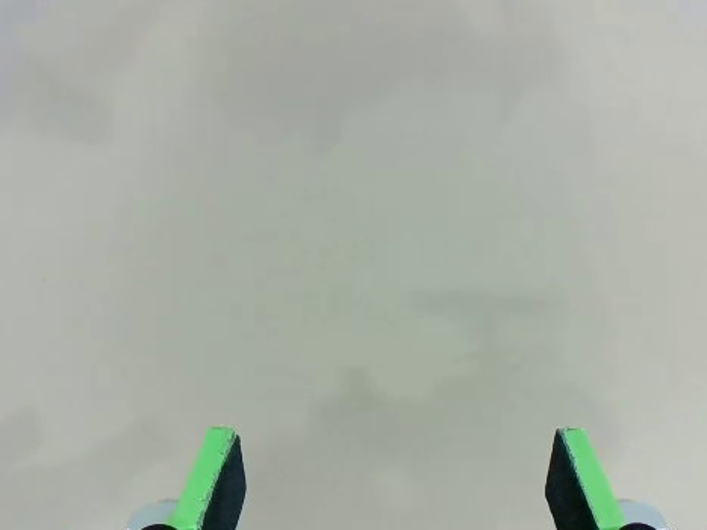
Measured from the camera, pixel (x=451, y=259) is 12 inches away.
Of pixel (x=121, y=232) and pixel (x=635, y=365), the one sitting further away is pixel (x=635, y=365).
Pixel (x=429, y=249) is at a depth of 12 inches.
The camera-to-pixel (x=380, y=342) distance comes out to 12 inches.
